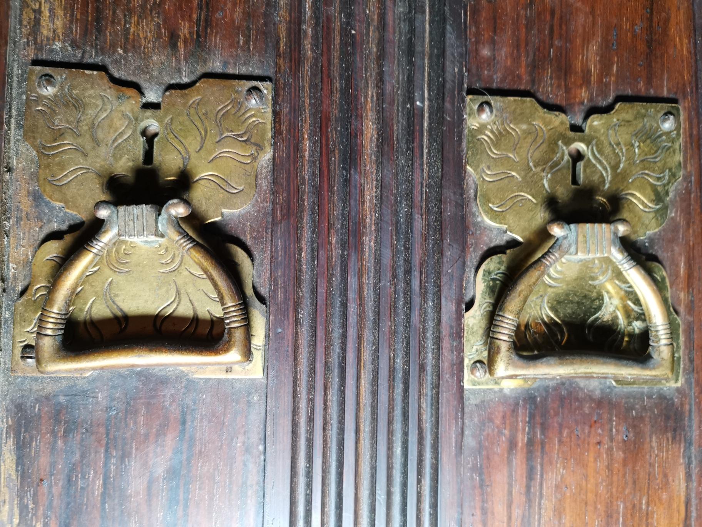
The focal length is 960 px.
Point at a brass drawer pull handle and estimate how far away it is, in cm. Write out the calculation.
Position in the image: (140, 351)
Edges: (41, 311), (237, 288)
Size in the image = sqrt((237 - 41)**2 + (311 - 288)**2) = 197 px
True size ~ 5.0 cm
Depth = focal length * true size / size in the image = 960 * 5.0 / 197 = 24.4 cm
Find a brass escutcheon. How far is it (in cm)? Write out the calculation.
Position in the image: (588, 248)
Edges: (563, 115), (571, 376)
Size in the image = sqrt((571 - 563)**2 + (376 - 115)**2) = 261 px
True size ~ 7.1 cm
Depth = focal length * true size / size in the image = 960 * 7.1 / 261 = 26.1 cm
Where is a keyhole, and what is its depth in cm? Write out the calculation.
Position in the image: (576, 162)
Edges: (575, 186), (577, 143)
Size in the image = sqrt((577 - 575)**2 + (186 - 143)**2) = 43 px
True size ~ 1.2 cm
Depth = focal length * true size / size in the image = 960 * 1.2 / 43 = 26.8 cm
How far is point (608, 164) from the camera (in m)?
0.265
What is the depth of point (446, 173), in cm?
26.2
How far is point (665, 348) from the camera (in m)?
0.255
